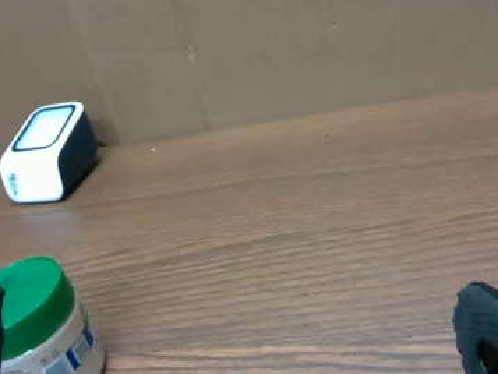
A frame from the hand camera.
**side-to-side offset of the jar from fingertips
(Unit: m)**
0.115 left

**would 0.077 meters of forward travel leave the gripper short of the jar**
yes

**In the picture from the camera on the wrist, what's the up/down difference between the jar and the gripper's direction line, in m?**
0.164 down

